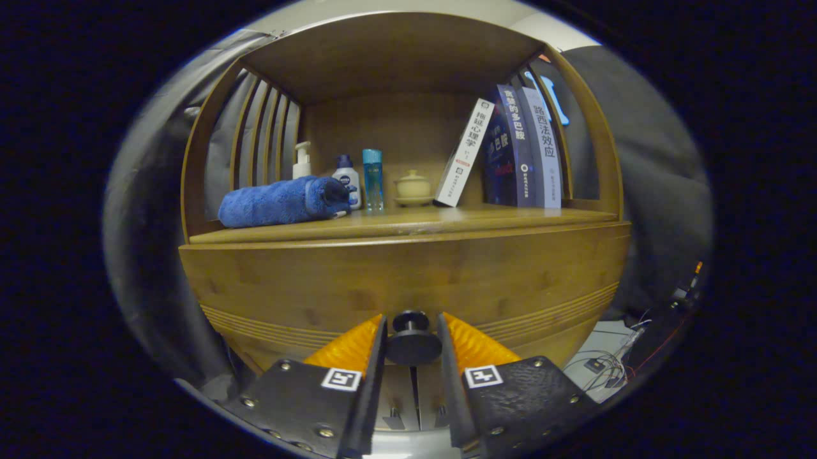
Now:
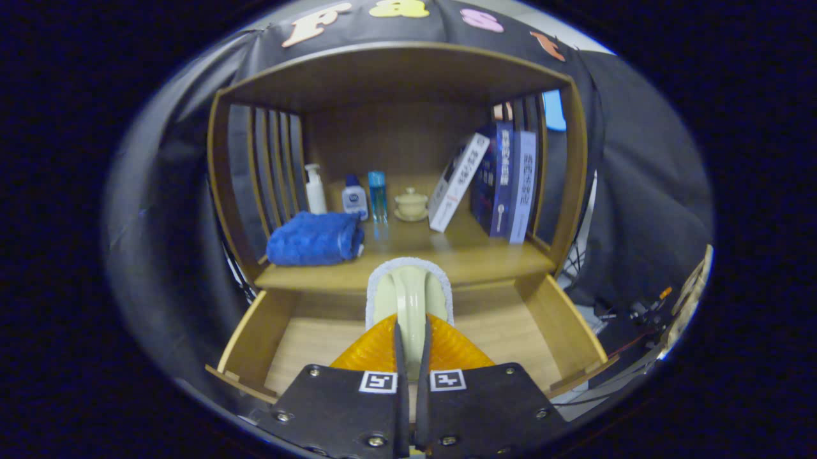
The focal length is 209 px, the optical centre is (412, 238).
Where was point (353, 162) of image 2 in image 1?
[349, 151]
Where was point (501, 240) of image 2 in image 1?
[533, 207]
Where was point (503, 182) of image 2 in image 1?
[519, 137]
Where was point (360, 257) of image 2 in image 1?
[336, 218]
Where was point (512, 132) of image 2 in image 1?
[514, 91]
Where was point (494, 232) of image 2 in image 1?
[523, 198]
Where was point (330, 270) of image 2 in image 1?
[285, 226]
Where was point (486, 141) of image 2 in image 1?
[491, 105]
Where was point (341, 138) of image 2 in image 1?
[339, 126]
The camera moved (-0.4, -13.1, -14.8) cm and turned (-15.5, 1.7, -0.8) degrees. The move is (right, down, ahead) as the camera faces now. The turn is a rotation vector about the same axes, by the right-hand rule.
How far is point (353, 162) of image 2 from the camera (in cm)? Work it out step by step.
Same point in image 1: (349, 151)
Lens distortion: too large to triangulate
Depth by eye ≈ 52.0 cm
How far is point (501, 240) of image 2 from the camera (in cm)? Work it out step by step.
Same point in image 1: (533, 207)
Lens distortion: too large to triangulate
Depth by eye ≈ 41.6 cm
